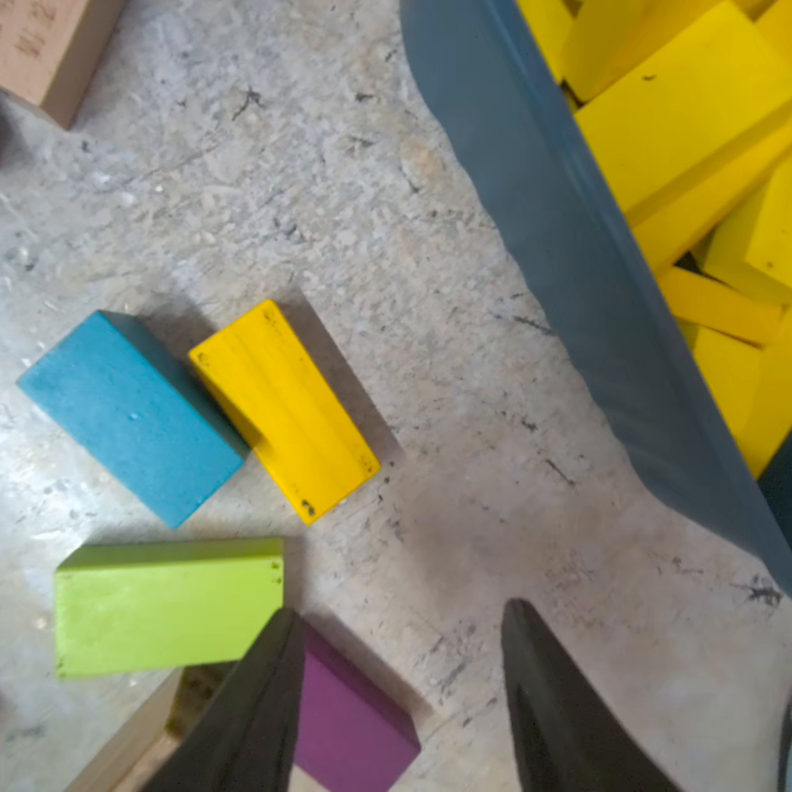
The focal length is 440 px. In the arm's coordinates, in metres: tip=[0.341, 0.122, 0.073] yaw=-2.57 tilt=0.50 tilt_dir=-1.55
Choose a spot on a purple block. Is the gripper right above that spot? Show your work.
Purple block: pixel (350, 712)
Spot straight below the gripper: (351, 538)
Error right in the image ≈ -0.004 m
Error up in the image ≈ -0.050 m
Image right, in the arm's axes = (cos(yaw), sin(yaw)) = (cos(-2.57), sin(-2.57)) = (-0.841, -0.541)
Image up, in the arm's axes = (-sin(yaw), cos(yaw)) = (0.541, -0.841)
Move = error right × image right + error up × image up = -0.004 × (-0.841, -0.541) + (-0.050) × (0.541, -0.841) = (-0.024, 0.044) m
Target = tip + move = (0.341, 0.122) + (-0.024, 0.044) = (0.317, 0.166) m
Length of the move = √((-0.024)² + 0.044²) = 0.050 m
Lined up (within 0.02 m)? 0.050 ≥ 0.02, so no
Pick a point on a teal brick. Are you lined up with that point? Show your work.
Teal brick: pixel (133, 415)
Spot straight below the gripper: (351, 538)
Error right in the image ≈ -0.061 m
Error up in the image ≈ 0.044 m
Image right, in the arm's axes = (cos(yaw), sin(yaw)) = (cos(-2.57), sin(-2.57)) = (-0.841, -0.541)
Image up, in the arm's axes = (-sin(yaw), cos(yaw)) = (0.541, -0.841)
Move = error right × image right + error up × image up = -0.061 × (-0.841, -0.541) + 0.044 × (0.541, -0.841) = (0.075, -0.004) m
Target = tip + move = (0.341, 0.122) + (0.075, -0.004) = (0.416, 0.118) m
Length of the move = √(0.075² + (-0.004)²) = 0.075 m
Lined up (within 0.02 m)? 0.075 ≥ 0.02, so no
